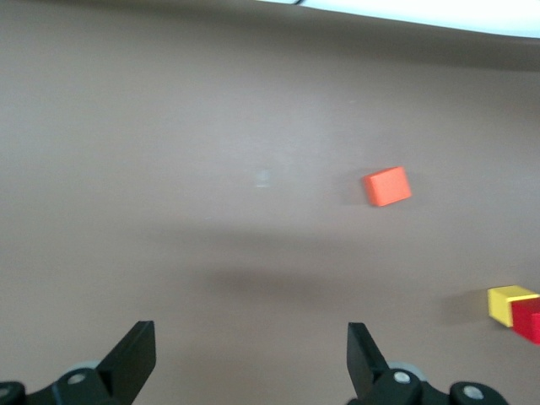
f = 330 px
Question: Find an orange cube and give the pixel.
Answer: x=388, y=186

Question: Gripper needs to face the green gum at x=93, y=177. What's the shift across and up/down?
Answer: I don't see the green gum anywhere in the frame.

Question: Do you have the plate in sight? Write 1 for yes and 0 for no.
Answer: 0

